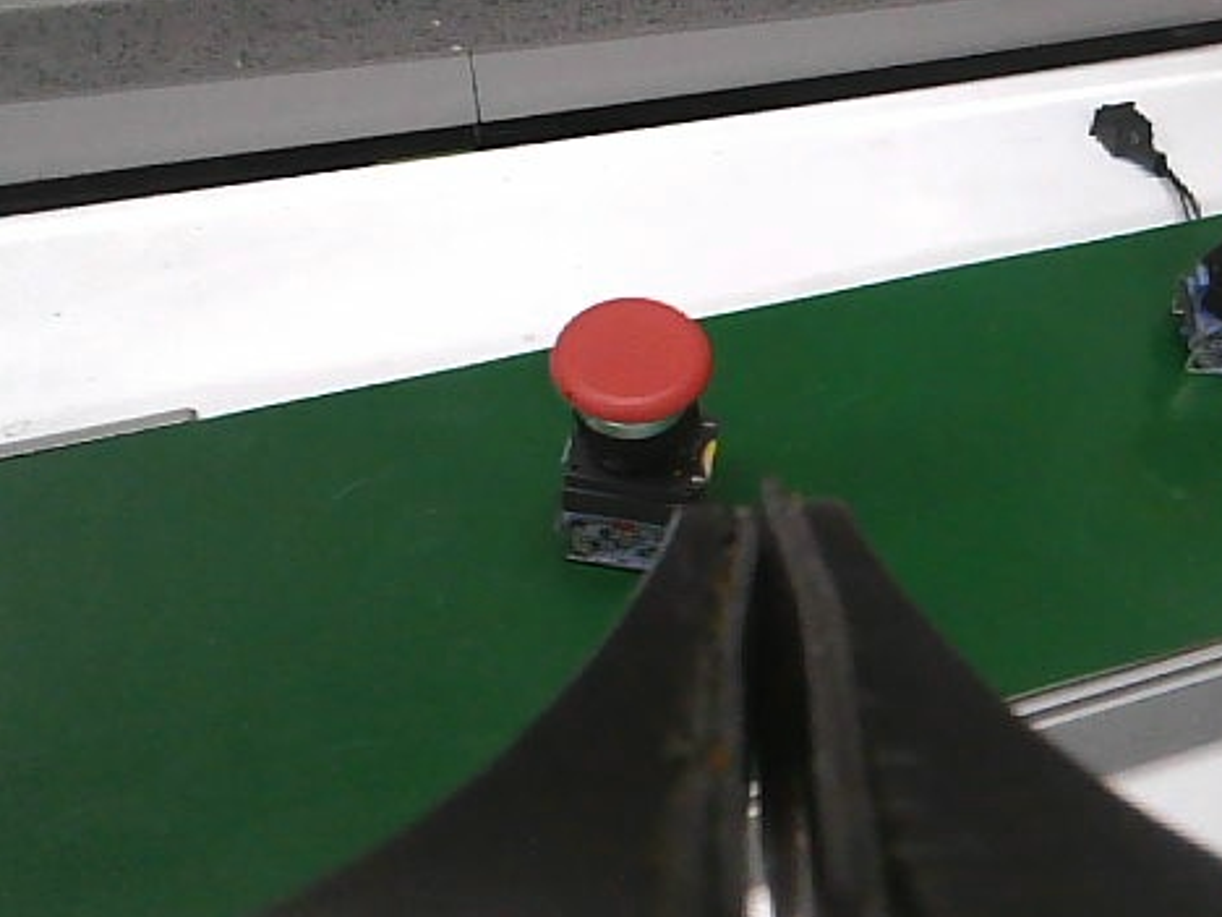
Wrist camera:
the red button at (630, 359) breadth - 3.8 cm
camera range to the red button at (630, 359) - 30.7 cm
